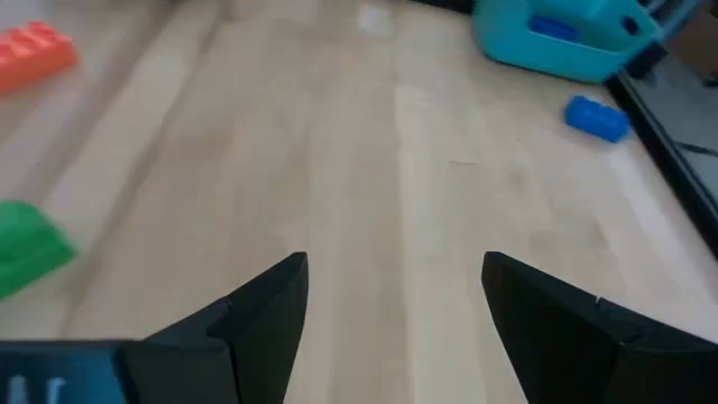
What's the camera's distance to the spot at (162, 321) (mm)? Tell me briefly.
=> Close to 194mm.
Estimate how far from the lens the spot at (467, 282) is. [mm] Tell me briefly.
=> Estimated at 251mm.
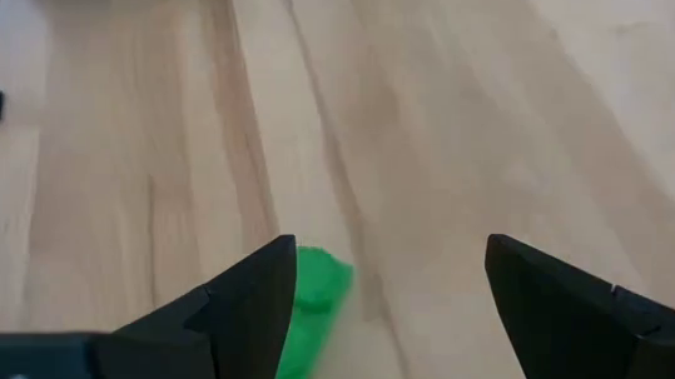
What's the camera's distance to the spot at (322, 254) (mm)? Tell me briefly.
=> Close to 193mm.
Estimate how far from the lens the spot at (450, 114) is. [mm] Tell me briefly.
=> Estimated at 267mm.
